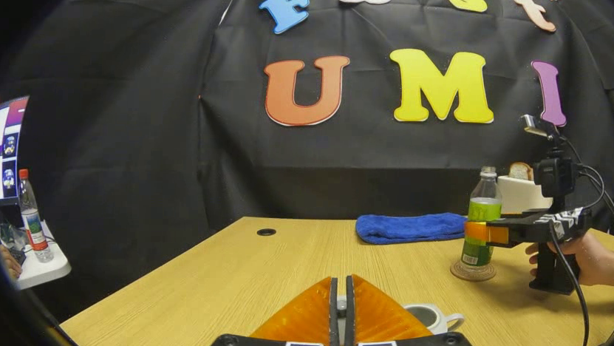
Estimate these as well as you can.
How far does the camera sit from the point at (184, 327)?
[1] 202 mm
[2] 418 mm
Answer:
[1]
How far does the camera sit from the point at (289, 145)?
[1] 790 mm
[2] 1720 mm
Answer:
[1]
How far does the camera sit from the point at (329, 308)?
[1] 100 mm
[2] 222 mm
[3] 149 mm
Answer:
[1]
How far does the camera sit from the point at (527, 188)?
[1] 399 mm
[2] 194 mm
Answer:
[1]
